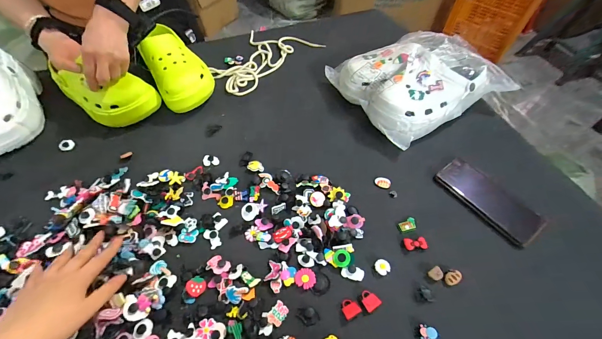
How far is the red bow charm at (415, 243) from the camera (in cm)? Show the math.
Endpoints: (403, 244), (427, 243)
Real size ≈ 3.6 cm
Apparent size = √((427 − 403)² + (244 − 243)²) = 24 px
Focal length ≈ 270 px
Depth = focal length × real size / apparent size = 270 × 3.6 / 24 = 40.5 cm
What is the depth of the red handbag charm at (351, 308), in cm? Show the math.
Endpoints: (344, 299), (355, 317)
Real size ≈ 2.7 cm
Apparent size = √((355 − 344)² + (317 − 299)²) = 21 px
Depth = focal length × real size / apparent size = 270 × 2.7 / 21 = 34.7 cm
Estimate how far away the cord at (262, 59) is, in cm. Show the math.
Endpoints: (227, 93), (311, 42)
Real size ≈ 24.8 cm
Apparent size = √((311 − 227)² + (93 − 42)²) = 98 px
Depth = focal length × real size / apparent size = 270 × 24.8 / 98 = 68.3 cm
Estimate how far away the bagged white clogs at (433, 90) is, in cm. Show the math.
Endpoints: (325, 66), (520, 87)
Real size ≈ 40.4 cm
Apparent size = √((520 − 325)² + (87 − 66)²) = 196 px
Depth = focal length × real size / apparent size = 270 × 40.4 / 196 = 55.7 cm
